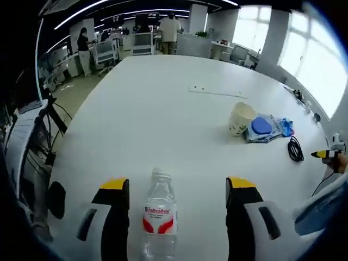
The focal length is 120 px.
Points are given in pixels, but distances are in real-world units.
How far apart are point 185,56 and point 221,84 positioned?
50.3 cm

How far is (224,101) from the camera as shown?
0.412m

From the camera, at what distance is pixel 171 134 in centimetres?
29.0

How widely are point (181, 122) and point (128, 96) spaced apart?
22.6 centimetres

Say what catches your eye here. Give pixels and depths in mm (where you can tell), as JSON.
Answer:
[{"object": "white table", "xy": [163, 108], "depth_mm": 351}, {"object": "clear plastic water bottle", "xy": [160, 217]}, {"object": "paper cup", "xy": [240, 119], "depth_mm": 249}, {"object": "coiled black cable", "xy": [295, 149]}, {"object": "blue packet", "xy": [287, 127]}]

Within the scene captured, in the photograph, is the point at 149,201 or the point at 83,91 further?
the point at 83,91

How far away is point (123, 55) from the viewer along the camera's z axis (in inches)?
121.93

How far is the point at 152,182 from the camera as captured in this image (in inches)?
7.00

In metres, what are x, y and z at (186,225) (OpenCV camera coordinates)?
(0.017, 0.178, 0.157)

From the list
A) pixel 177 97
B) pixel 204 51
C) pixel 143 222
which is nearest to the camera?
pixel 143 222

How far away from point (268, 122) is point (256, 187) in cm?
26.7

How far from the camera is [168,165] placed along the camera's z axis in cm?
23.7

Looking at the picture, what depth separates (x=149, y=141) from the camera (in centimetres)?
27.2

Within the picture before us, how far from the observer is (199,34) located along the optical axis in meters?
2.580

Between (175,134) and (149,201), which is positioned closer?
(149,201)

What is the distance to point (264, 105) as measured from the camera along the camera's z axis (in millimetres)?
450

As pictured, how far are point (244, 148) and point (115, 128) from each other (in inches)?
14.26

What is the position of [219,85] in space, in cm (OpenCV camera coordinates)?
(19.9, -21.2, 50.0)
